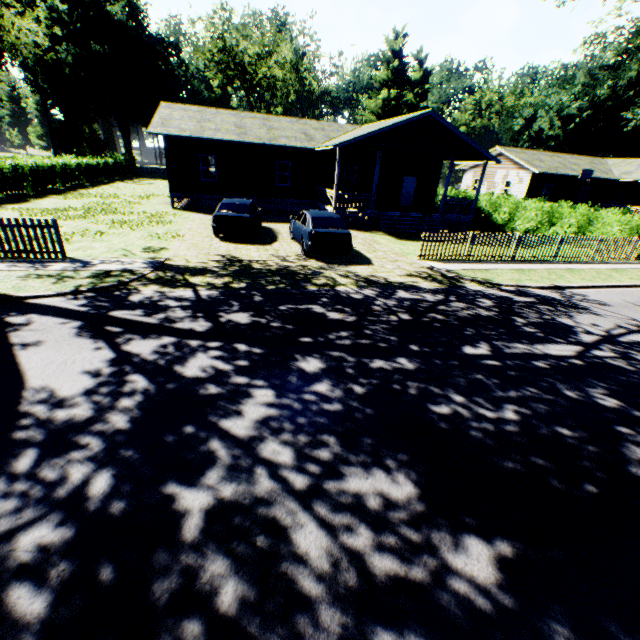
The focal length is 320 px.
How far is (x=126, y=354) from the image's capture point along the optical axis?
5883 millimetres

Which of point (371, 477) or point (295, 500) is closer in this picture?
point (295, 500)

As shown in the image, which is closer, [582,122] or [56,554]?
[56,554]

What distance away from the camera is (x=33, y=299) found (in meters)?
7.70

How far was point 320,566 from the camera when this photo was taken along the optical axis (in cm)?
302

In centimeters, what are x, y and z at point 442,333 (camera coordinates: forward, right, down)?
(764, 292, 32)

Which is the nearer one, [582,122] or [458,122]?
[582,122]

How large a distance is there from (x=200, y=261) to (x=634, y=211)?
46.0 metres

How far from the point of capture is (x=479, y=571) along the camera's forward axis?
3.08 metres

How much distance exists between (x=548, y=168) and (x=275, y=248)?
105 feet

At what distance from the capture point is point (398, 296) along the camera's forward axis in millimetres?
9680

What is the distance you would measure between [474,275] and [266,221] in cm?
1322

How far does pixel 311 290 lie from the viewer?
9.57m

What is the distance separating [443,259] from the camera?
46.4 ft

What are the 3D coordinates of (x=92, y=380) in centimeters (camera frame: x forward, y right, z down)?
(515, -366, 97)

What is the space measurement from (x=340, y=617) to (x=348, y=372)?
11.8 ft

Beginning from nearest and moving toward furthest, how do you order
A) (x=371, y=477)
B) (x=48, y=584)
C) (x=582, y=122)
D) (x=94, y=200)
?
(x=48, y=584)
(x=371, y=477)
(x=94, y=200)
(x=582, y=122)

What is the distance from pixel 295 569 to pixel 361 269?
10031 millimetres

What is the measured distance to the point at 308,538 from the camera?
3.23 m

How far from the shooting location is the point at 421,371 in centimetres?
612

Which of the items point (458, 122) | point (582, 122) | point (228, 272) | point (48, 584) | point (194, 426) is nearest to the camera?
point (48, 584)

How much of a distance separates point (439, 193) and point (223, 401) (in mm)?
33750

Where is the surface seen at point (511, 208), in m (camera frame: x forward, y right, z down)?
(24.19, 14.47, -8.43)
